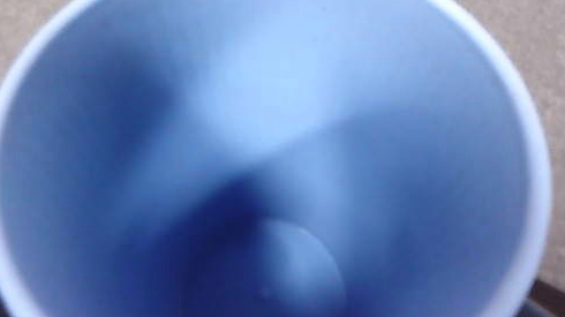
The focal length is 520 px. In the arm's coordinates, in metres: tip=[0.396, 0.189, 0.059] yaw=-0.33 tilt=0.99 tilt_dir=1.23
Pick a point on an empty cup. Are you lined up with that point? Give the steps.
Empty cup: at (256, 165)
Going straight down, the gripper lands at: (250, 277)
Error right in the picture ≈ 0.001 m
Error up in the picture ≈ 0.022 m
Picture right, in the arm's axes = (cos(yaw), sin(yaw)) = (cos(-0.33), sin(-0.33)) = (0.946, -0.324)
Picture up, in the arm's axes = (-sin(yaw), cos(yaw)) = (0.324, 0.946)
Move = error right × picture right + error up × picture up = 0.001 × (0.946, -0.324) + 0.022 × (0.324, 0.946) = (0.008, 0.020) m
Goal = tip + move = (0.396, 0.189) + (0.008, 0.020) = (0.404, 0.209) m
Length of the move = √(0.008² + 0.020²) = 0.022 m
Lined up (within 0.02 m)? 0.022 ≥ 0.02, so no
